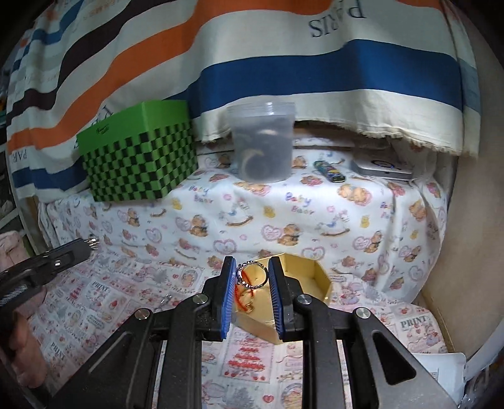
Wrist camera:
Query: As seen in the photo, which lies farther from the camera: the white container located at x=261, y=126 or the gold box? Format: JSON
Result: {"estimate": "white container"}
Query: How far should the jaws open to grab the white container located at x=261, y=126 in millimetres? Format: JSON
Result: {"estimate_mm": 78}
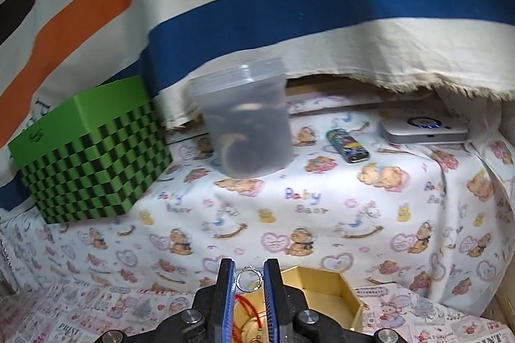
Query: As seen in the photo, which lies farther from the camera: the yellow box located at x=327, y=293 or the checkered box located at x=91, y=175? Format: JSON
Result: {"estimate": "yellow box"}
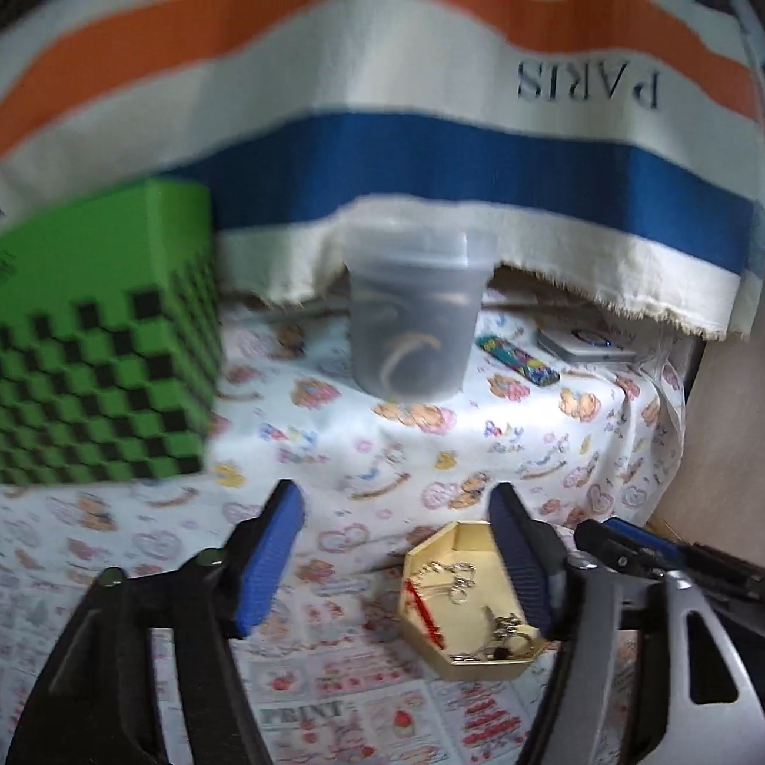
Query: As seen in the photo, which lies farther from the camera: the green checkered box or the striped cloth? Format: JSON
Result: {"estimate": "striped cloth"}
